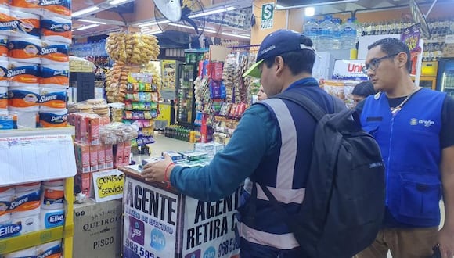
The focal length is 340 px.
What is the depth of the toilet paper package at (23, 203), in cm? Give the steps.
Endpoints: (10, 205), (40, 198)
Actual size ≈ 13.7 cm
Size in the image = sqrt((40 - 10)^2 + (205 - 198)^2) = 31 px
Depth = focal length * actual size / size in the image = 340 * 13.7 / 31 = 150.3 cm
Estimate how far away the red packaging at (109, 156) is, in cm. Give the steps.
Endpoints: (109, 144), (109, 169)
Actual size ≈ 16.2 cm
Size in the image = 169 - 144 = 25 px
Depth = focal length * actual size / size in the image = 340 * 16.2 / 25 = 220.3 cm
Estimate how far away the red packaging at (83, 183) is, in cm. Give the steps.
Endpoints: (87, 172), (87, 197)
Actual size ≈ 15.2 cm
Size in the image = 197 - 172 = 25 px
Depth = focal length * actual size / size in the image = 340 * 15.2 / 25 = 206.7 cm
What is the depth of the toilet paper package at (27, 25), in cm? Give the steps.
Endpoints: (12, 24), (40, 24)
Actual size ≈ 14.2 cm
Size in the image = 40 - 12 = 28 px
Depth = focal length * actual size / size in the image = 340 * 14.2 / 28 = 172.4 cm
